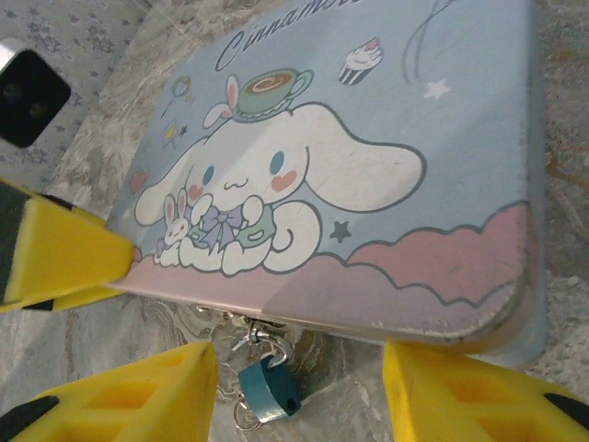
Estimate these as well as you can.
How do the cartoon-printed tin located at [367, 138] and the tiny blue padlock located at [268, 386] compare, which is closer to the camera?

the cartoon-printed tin

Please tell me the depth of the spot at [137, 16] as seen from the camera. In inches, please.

26.6 in

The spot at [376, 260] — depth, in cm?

7.9 cm

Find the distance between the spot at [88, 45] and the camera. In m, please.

0.625 m

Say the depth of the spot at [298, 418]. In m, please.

0.154 m

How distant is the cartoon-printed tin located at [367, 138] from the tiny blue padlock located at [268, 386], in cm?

10.6 cm

